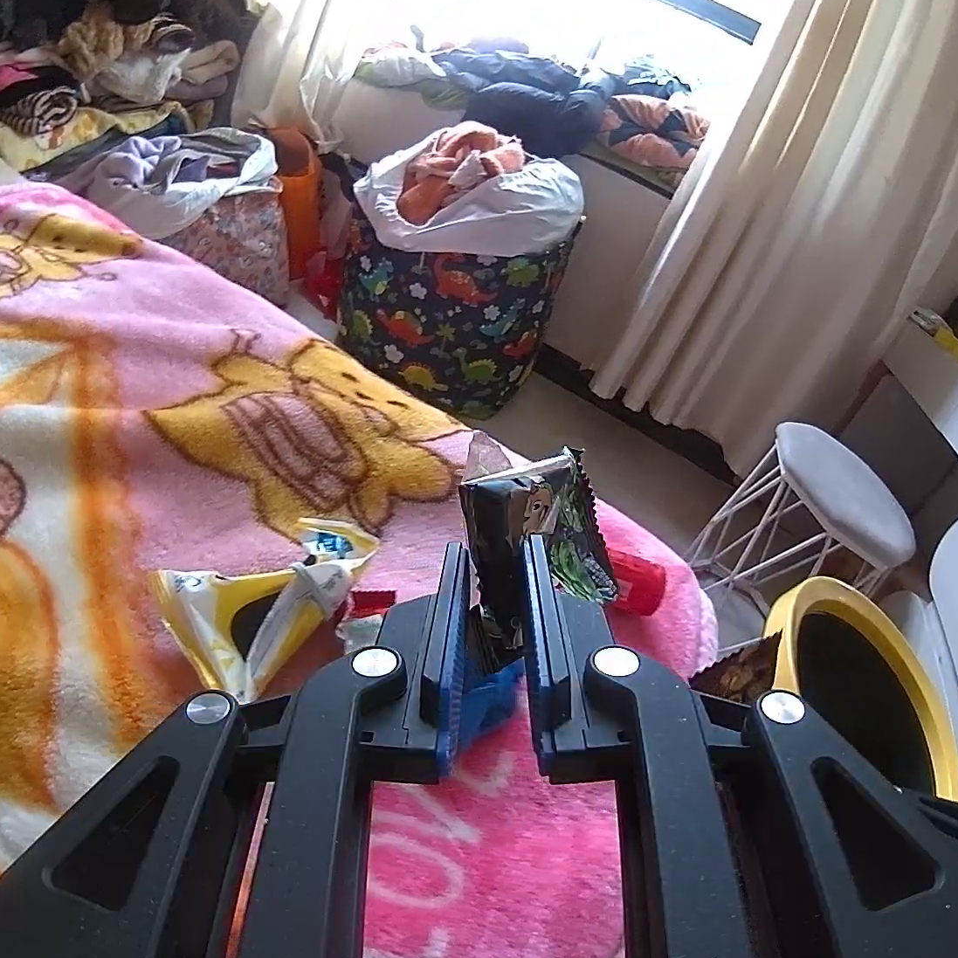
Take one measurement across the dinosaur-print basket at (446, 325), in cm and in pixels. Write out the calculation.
True size ~ 50.3 cm
Edge pixels: (341, 297), (546, 325)
Size in pixels = sqrt((546 - 341)**2 + (325 - 297)**2) = 207 px
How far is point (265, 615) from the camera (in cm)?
20.6
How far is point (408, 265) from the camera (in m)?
1.102
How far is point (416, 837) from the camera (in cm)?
16.8
